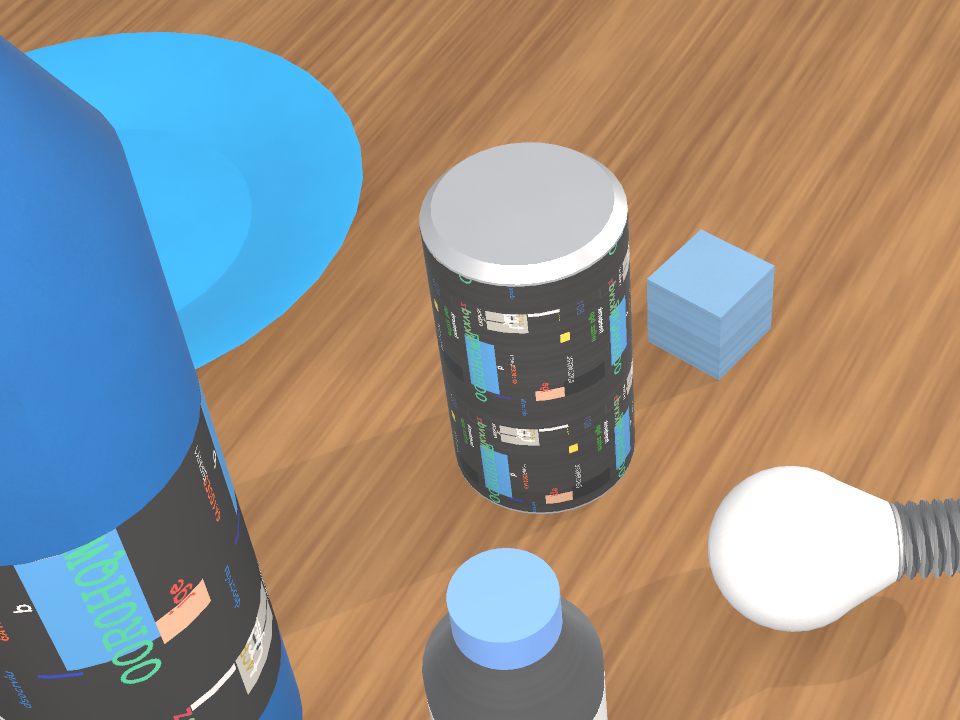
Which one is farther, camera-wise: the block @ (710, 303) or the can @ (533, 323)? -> The block
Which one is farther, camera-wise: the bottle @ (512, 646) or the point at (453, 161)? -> The point at (453, 161)
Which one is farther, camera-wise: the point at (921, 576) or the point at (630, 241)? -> The point at (630, 241)
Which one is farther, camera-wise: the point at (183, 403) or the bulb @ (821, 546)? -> The bulb @ (821, 546)
